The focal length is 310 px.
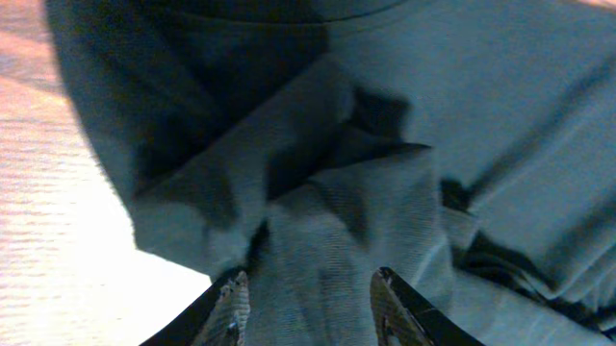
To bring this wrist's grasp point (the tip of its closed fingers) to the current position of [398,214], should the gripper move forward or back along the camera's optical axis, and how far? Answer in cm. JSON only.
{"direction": "forward", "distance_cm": 2.4}

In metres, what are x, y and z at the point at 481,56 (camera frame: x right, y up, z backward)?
(0.094, 0.064, -0.170)

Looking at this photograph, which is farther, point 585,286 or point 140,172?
point 585,286

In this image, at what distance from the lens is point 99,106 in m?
0.11

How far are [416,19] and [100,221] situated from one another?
17.1cm

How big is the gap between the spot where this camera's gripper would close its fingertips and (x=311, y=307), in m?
0.02

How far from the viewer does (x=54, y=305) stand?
0.449 ft

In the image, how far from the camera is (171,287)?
0.501 ft

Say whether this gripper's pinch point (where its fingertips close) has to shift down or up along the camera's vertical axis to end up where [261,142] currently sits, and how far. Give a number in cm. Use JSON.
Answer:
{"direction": "up", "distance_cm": 4.5}

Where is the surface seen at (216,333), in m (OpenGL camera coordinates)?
(-0.020, -0.034, -0.067)

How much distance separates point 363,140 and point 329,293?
6.3 centimetres

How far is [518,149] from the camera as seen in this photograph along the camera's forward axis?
0.20 meters

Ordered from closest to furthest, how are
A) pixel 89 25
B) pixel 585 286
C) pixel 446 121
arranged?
pixel 89 25 → pixel 446 121 → pixel 585 286

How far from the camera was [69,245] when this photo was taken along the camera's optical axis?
132 millimetres

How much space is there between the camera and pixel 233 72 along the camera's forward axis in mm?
131

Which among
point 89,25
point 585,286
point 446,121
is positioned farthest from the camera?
point 585,286

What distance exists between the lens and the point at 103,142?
0.366 feet

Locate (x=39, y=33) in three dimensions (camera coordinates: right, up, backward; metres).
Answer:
(-0.094, 0.049, -0.108)

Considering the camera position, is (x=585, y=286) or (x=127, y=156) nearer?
(x=127, y=156)

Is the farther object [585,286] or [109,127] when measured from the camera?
[585,286]

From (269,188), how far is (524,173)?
0.610 ft

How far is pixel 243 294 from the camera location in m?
0.10

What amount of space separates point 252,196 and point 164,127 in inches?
1.68

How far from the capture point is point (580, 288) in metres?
0.26

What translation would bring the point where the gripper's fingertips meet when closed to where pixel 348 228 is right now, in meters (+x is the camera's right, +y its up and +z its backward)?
(0.015, 0.014, -0.016)

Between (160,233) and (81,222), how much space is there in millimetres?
42

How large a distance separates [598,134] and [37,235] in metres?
0.34
